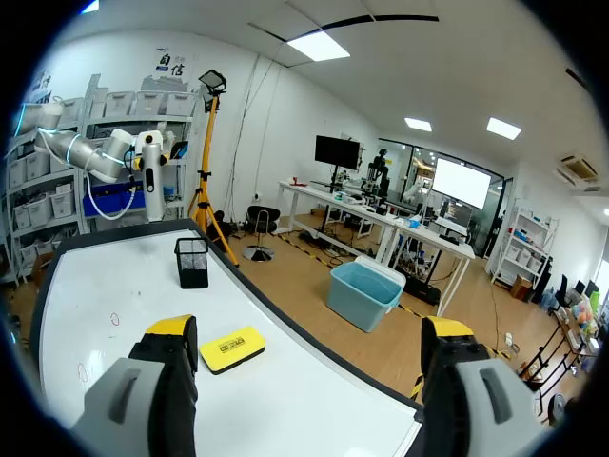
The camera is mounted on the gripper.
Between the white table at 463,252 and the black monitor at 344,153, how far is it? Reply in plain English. About 1728 mm.
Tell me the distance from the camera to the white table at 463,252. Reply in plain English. Maybe 1269 mm.
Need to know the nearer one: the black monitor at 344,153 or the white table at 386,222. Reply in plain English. Closer: the white table
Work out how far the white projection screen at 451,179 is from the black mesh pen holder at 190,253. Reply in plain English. The distance is about 2131 mm.
